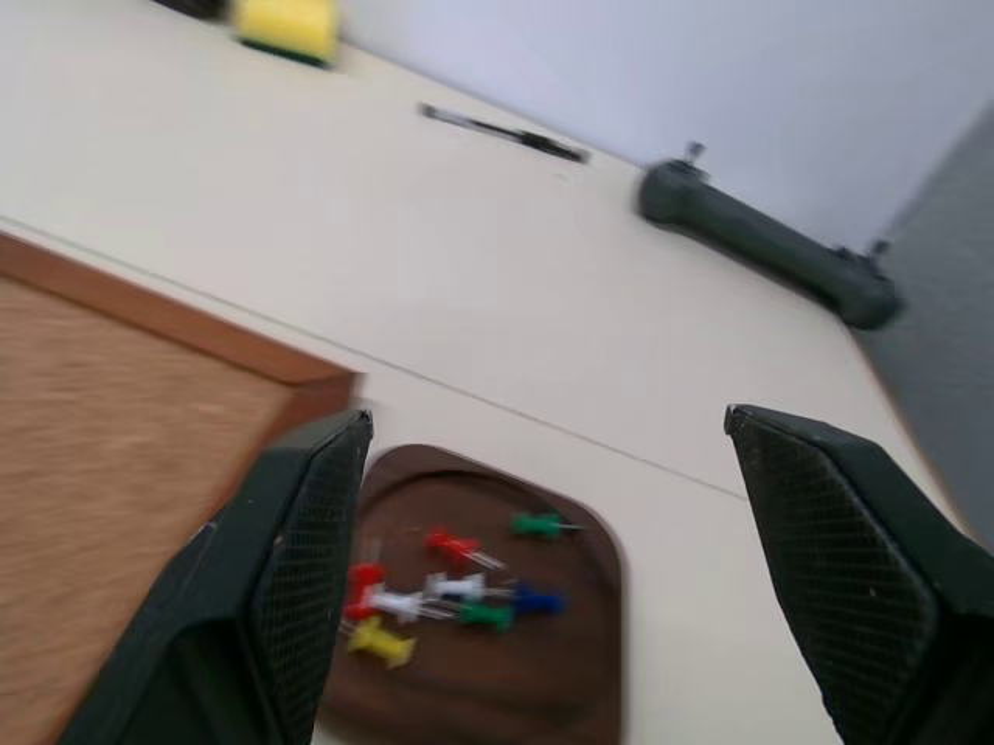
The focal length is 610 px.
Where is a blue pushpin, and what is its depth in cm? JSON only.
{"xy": [530, 601], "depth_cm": 18.2}
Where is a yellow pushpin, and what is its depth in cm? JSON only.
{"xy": [367, 637], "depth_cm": 15.6}
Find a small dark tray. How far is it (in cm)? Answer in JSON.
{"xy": [536, 702], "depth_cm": 16.1}
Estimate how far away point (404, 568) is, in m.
0.175
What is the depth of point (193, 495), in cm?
16.7
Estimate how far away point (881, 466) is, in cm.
7.3
